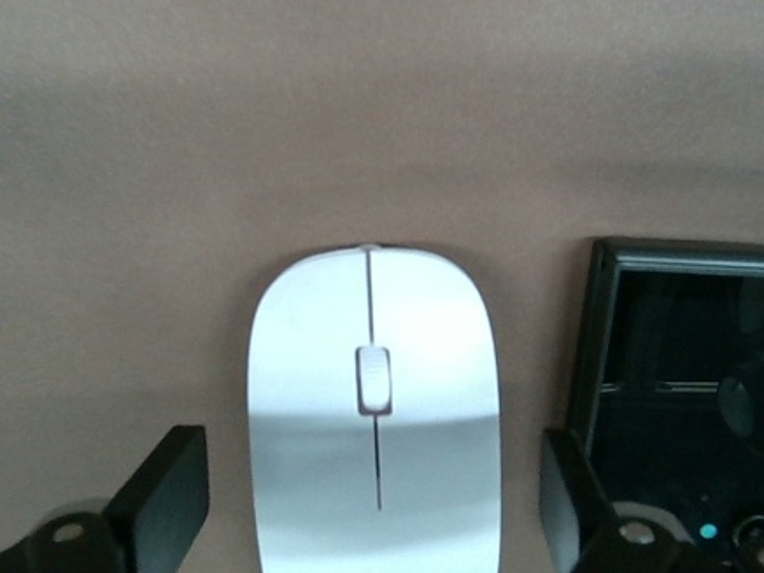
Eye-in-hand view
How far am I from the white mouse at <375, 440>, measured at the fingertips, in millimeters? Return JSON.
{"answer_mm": 17}

